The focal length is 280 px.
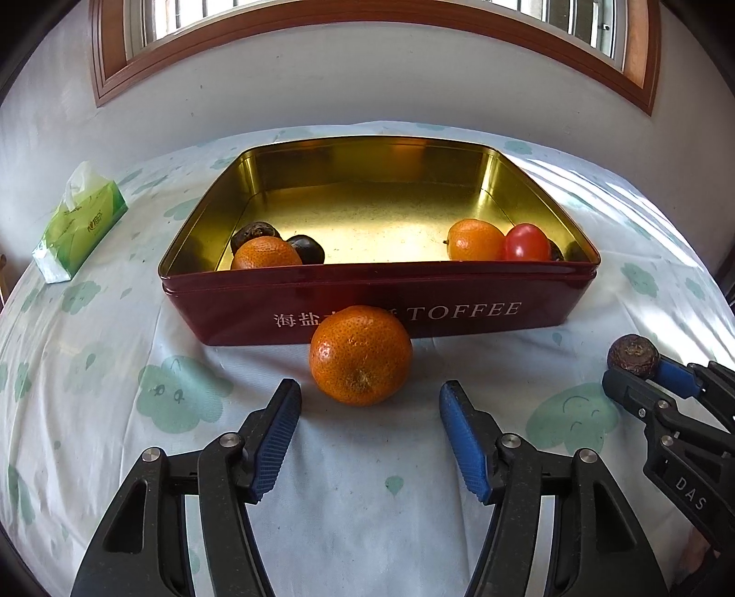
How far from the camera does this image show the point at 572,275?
11.7cm

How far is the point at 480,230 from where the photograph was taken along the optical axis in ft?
0.506

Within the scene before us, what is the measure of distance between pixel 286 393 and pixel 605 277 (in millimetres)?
258

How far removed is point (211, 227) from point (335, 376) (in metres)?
0.137

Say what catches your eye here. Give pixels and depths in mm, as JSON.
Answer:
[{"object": "red tomato", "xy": [527, 243], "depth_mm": 129}]

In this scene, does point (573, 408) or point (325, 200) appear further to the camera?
point (325, 200)

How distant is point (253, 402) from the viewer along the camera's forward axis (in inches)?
4.74

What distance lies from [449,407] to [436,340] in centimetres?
4.7

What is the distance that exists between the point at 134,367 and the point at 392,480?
159 mm

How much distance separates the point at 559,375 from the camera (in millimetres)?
128

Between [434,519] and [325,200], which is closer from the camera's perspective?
[434,519]

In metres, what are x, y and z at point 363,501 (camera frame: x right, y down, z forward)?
(-0.002, 0.076, 0.094)

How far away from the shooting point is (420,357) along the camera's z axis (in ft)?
0.451

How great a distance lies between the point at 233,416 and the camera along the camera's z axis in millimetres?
115

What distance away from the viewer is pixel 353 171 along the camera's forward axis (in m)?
0.242

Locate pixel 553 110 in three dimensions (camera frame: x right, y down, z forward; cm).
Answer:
(43.6, -47.3, 43.1)

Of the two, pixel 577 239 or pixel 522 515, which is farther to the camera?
pixel 577 239

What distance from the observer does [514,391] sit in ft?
0.407
